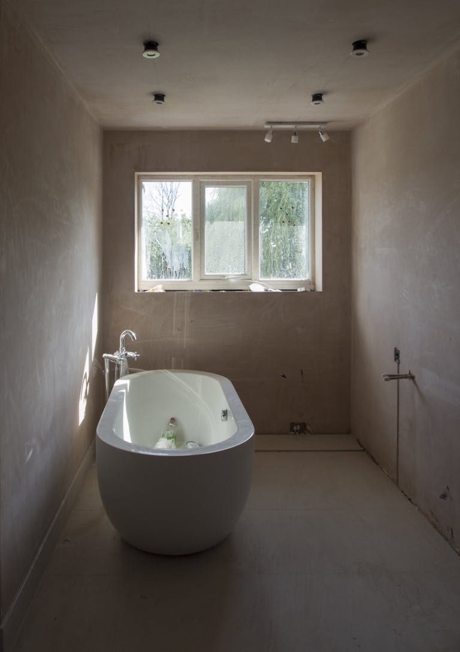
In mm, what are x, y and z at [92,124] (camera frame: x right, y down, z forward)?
(-938, -1377, 3244)

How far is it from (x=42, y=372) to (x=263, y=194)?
7.91ft

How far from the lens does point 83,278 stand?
2.99 m

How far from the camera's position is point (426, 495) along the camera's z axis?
254cm

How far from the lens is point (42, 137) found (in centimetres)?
216

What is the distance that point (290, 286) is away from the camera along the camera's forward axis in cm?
387

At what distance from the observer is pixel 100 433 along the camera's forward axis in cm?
216

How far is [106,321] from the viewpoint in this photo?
3.69 metres

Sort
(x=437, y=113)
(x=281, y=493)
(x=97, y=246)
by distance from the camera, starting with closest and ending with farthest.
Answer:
(x=437, y=113) < (x=281, y=493) < (x=97, y=246)

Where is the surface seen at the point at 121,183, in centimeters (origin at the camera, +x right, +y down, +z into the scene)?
(-83, -109, 363)

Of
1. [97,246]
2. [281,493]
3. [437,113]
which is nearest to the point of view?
[437,113]

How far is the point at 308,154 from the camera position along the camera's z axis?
12.1 ft

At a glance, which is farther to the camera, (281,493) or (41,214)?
(281,493)

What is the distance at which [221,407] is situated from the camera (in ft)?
10.1

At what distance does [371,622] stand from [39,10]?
268 cm

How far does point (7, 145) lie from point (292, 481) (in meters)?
2.39

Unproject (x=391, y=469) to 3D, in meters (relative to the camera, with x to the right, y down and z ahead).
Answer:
(1.02, 0.91, 3.01)

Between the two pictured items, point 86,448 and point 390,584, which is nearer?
point 390,584

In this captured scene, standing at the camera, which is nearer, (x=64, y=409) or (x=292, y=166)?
(x=64, y=409)

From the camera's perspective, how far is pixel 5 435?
1.71 meters

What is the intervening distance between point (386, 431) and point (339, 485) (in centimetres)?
48

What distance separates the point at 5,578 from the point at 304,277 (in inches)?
115

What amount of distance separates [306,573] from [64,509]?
4.15 ft
